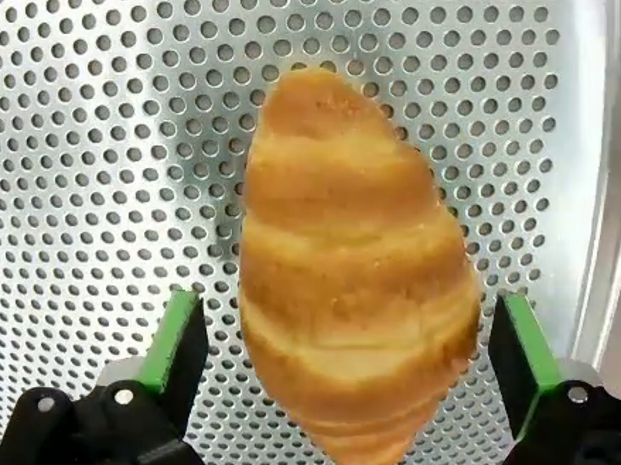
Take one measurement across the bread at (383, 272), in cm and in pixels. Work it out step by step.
Actual size ≈ 6.4 cm
Edges: (239, 272), (476, 272)
Apparent size = 476 - 239 = 237 px
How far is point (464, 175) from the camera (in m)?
0.16
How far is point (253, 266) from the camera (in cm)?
12.7
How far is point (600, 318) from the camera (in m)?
0.17
